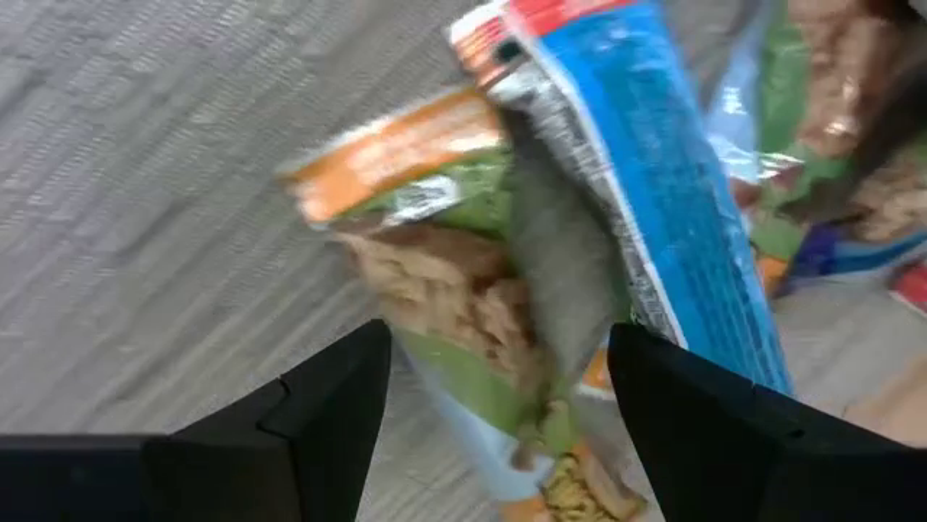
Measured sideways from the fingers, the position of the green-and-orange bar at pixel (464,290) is 1.0 centimetres to the left.
